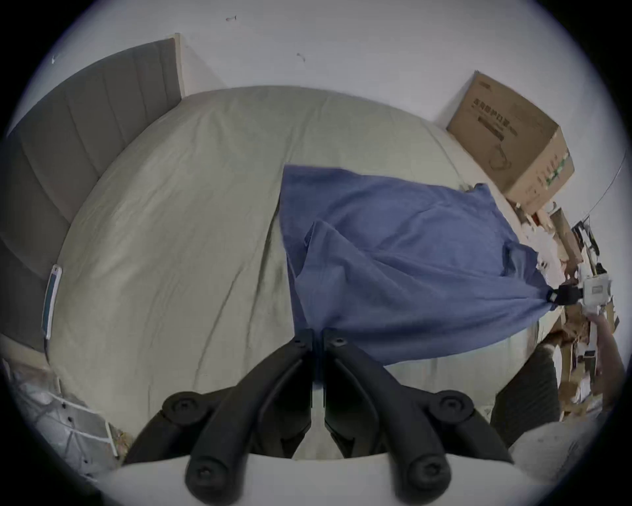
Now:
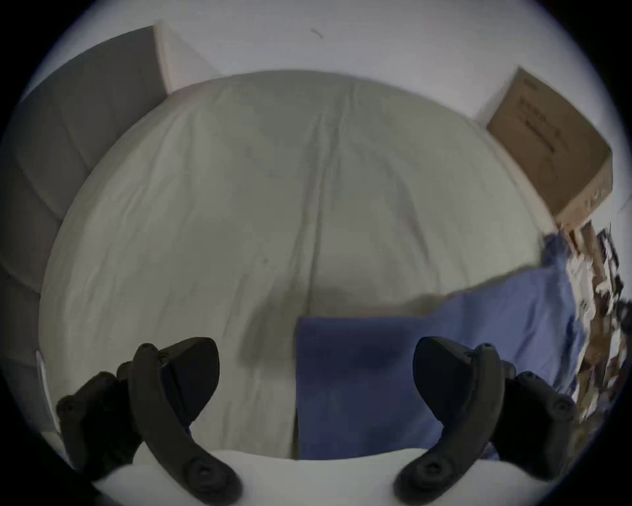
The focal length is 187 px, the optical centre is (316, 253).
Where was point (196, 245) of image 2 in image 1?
[237, 165]
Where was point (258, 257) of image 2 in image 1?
[264, 168]
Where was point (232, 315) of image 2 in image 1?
[253, 182]
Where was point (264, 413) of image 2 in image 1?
[260, 210]
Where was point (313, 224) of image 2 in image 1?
[287, 160]
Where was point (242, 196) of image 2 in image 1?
[258, 151]
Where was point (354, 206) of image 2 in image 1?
[305, 156]
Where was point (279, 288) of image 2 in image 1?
[272, 175]
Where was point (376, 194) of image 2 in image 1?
[317, 153]
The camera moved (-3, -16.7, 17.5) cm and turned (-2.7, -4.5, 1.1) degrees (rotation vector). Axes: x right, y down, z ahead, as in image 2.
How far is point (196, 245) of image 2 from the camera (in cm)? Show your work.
In image 1: (237, 165)
Lens distortion: too large to triangulate
Depth by eye ≈ 12.7 cm
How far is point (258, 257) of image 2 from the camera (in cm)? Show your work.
In image 1: (264, 168)
Lens distortion: too large to triangulate
Depth by eye ≈ 12.7 cm
